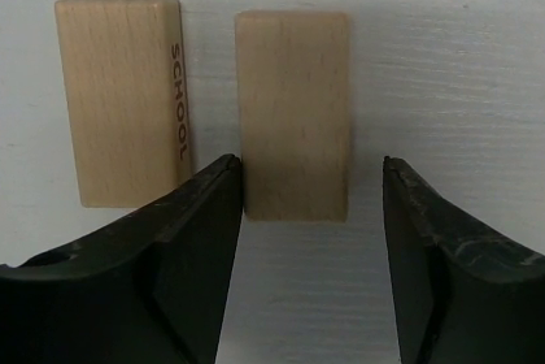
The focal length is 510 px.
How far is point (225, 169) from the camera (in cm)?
13.1
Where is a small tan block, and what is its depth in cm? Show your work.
Pixel: (121, 44)
Edges: (67, 106), (186, 96)
Apparent size = √((186 - 67)² + (106 - 96)²) = 119 px
Real size ≈ 3.2 cm
Distance = focal length · real size / apparent size = 510 · 3.2 / 119 = 13.7 cm
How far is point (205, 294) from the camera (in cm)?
10.8
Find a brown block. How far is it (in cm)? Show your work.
Pixel: (293, 53)
Edges: (293, 12), (293, 220)
Apparent size = 220 - 12 = 208 px
Real size ≈ 5.9 cm
Distance = focal length · real size / apparent size = 510 · 5.9 / 208 = 14.5 cm
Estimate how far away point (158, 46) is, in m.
0.14
